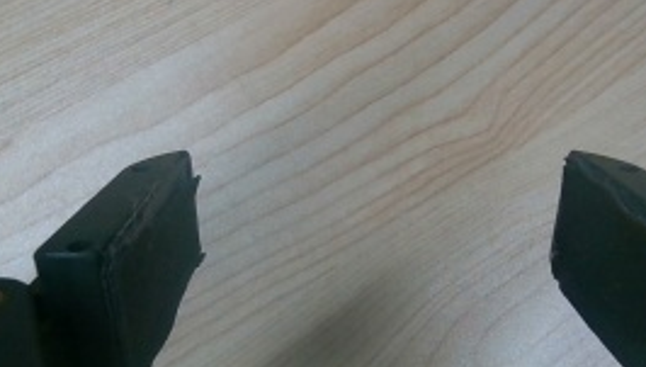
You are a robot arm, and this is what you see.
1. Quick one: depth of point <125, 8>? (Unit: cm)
17.8 centimetres
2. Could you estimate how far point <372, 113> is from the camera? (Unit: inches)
6.6 inches
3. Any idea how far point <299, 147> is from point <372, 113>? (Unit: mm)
26 millimetres
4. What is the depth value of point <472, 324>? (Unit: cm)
14.6 centimetres
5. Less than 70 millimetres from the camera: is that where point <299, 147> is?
no
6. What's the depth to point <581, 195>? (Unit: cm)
9.4 centimetres
